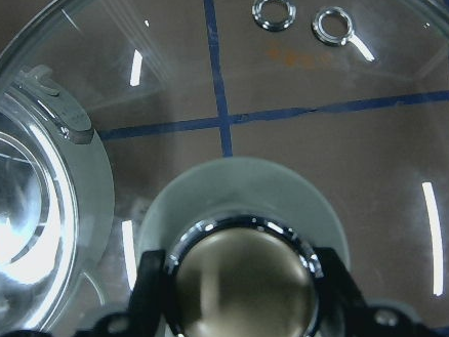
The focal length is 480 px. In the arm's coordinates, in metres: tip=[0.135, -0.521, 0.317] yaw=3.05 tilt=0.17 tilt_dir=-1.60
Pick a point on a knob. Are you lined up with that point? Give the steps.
Knob: at (243, 289)
Going straight down, the gripper lands at: (237, 276)
Error right in the image ≈ 0.001 m
Error up in the image ≈ 0.004 m
Image right, in the arm's axes = (cos(yaw), sin(yaw)) = (cos(3.05), sin(3.05)) = (-0.996, 0.091)
Image up, in the arm's axes = (-sin(yaw), cos(yaw)) = (-0.091, -0.996)
Move = error right × image right + error up × image up = 0.001 × (-0.996, 0.091) + 0.004 × (-0.091, -0.996) = (-0.001, -0.004) m
New position = tip + move = (0.135, -0.521) + (-0.001, -0.004) = (0.134, -0.525) m
Length of the move = √((-0.001)² + (-0.004)²) = 0.004 m
Lined up (within 0.02 m)? 0.004 < 0.02, so yes
